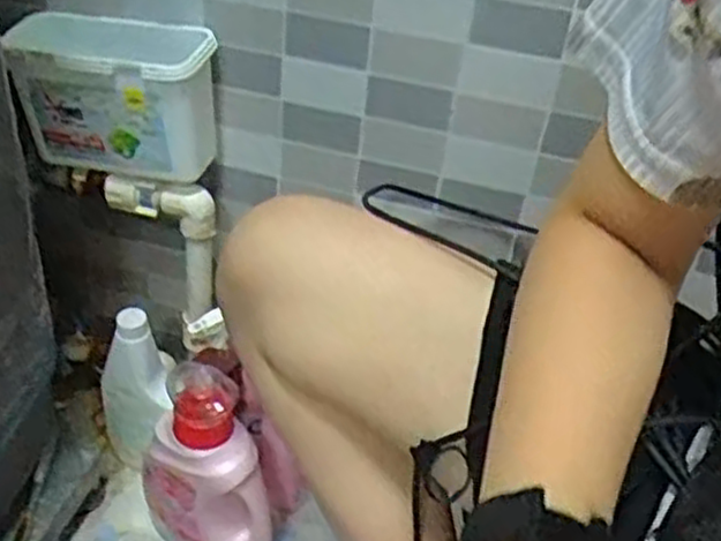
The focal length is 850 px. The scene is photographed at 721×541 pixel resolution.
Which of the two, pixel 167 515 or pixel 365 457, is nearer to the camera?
pixel 365 457

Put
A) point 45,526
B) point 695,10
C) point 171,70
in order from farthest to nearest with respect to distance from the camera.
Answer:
1. point 45,526
2. point 171,70
3. point 695,10

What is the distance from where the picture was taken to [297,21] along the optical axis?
716 mm

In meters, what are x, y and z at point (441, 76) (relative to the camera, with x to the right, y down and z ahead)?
(0.066, -0.158, 0.703)

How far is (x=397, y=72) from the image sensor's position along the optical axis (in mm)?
714

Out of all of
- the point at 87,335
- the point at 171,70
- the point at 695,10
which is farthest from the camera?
the point at 87,335

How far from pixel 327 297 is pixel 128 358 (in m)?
0.33

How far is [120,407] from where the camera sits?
88.6 cm

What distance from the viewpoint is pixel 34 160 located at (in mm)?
786

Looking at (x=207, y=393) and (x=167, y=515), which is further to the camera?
(x=167, y=515)

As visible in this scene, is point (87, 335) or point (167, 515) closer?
point (167, 515)

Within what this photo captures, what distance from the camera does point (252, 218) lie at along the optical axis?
0.58 meters

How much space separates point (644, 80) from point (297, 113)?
445mm

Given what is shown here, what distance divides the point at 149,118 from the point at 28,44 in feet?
0.37

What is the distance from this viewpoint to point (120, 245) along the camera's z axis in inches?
35.21

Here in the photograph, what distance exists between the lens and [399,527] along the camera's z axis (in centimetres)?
61.0

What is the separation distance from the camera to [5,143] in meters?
0.75

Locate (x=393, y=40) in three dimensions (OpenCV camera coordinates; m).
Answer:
(0.027, -0.187, 0.699)

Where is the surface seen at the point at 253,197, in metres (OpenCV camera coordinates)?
(-0.107, -0.072, 0.843)

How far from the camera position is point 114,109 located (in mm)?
717

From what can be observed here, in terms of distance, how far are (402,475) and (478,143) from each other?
29.5cm

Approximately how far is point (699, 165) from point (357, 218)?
27.0 centimetres

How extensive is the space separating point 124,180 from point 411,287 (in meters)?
0.33
